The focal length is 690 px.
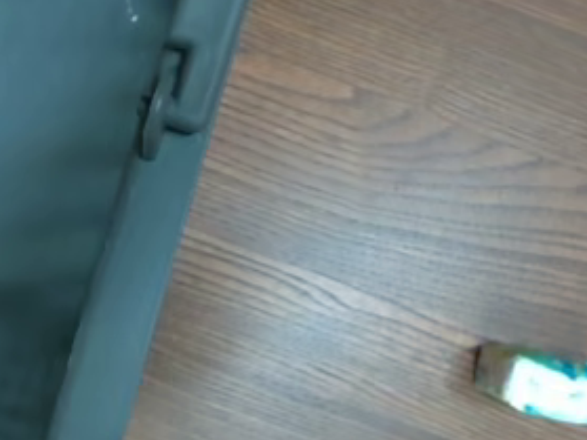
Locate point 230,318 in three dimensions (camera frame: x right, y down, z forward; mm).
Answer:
(-40, 62, 430)

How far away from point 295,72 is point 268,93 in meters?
0.02

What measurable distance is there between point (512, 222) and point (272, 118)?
17.2 centimetres

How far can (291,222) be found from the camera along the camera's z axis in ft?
1.44

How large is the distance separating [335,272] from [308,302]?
2.6cm

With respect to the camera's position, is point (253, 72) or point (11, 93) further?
point (253, 72)

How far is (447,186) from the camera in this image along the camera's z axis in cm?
45.7

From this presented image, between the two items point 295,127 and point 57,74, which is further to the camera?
point 295,127

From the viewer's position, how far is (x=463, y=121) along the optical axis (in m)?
0.46

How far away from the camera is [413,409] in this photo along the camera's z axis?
0.44m

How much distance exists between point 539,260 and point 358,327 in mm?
129

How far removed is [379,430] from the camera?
43.8 centimetres

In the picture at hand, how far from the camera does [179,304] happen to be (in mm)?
425

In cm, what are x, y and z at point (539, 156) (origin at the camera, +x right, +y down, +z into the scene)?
(16.3, -4.2, 46.8)

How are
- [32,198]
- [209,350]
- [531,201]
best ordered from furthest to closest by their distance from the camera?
[531,201]
[209,350]
[32,198]

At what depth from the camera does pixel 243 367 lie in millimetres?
428

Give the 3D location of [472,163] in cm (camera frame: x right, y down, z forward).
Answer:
(11.7, -3.7, 46.1)

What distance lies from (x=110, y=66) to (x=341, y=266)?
190mm

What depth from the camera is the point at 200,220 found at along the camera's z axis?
1.420 feet

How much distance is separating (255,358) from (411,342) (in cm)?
10.1

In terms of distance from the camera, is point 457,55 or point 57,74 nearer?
point 57,74

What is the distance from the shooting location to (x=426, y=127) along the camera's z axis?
18.03 inches

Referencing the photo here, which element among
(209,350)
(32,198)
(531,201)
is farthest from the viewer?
(531,201)
